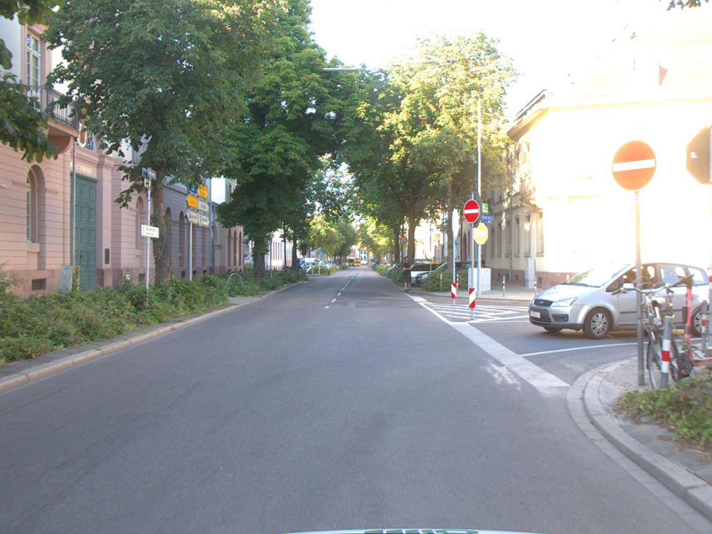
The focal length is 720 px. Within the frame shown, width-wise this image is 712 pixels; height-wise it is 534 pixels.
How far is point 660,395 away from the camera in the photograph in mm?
6694

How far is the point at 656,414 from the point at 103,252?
1121 inches

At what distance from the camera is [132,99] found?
18.0 meters

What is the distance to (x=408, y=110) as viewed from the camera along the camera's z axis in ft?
110

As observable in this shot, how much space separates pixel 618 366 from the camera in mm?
10023

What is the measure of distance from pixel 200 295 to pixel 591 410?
52.6 feet

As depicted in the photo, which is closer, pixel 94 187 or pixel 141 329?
pixel 141 329

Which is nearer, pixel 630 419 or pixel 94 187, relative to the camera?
pixel 630 419

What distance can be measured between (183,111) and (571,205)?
19941 millimetres

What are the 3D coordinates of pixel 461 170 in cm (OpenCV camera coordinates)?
(541, -471, 3668)

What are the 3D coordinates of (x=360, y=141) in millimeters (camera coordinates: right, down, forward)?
(239, -5986, 36040)

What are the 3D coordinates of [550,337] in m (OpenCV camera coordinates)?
(3.83, 1.33, 13.99)

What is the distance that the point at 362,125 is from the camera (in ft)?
117

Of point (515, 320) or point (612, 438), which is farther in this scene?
point (515, 320)

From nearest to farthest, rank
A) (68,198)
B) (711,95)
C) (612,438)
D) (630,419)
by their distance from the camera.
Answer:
1. (612,438)
2. (630,419)
3. (68,198)
4. (711,95)

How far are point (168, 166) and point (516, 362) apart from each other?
1248 centimetres

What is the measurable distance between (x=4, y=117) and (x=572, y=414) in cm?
813

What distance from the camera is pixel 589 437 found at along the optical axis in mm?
6170

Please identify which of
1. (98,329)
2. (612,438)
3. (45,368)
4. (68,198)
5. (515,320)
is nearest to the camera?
(612,438)

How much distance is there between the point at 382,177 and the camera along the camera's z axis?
4415 centimetres

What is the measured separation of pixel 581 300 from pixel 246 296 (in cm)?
2006

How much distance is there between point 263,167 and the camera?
37.7 meters

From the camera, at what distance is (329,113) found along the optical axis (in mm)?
37520
